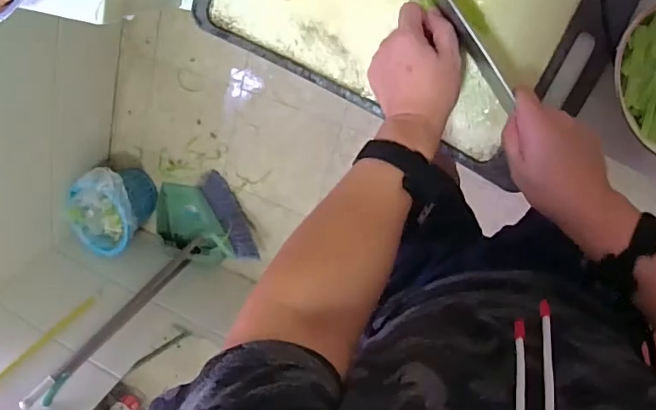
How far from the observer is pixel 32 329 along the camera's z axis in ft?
3.93

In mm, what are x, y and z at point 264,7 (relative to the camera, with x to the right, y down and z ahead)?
(-65, -215, 534)

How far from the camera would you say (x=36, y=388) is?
98.4 centimetres

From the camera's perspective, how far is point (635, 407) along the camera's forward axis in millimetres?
264

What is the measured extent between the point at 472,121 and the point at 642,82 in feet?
0.61

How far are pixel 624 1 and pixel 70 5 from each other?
543 mm

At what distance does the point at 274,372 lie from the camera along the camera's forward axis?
0.29 m

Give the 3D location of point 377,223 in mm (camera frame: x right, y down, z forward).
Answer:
(37, 14, 392)

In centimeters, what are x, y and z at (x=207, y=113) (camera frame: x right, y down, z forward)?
(-33.6, -25.9, 143.0)

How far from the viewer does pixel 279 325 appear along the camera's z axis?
33.4cm

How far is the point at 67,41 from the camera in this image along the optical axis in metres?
1.18

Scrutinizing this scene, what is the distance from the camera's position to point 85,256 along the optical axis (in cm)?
140.8

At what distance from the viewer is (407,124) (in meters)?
0.46

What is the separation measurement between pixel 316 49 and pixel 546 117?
256mm

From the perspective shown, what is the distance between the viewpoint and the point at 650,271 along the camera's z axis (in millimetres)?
339
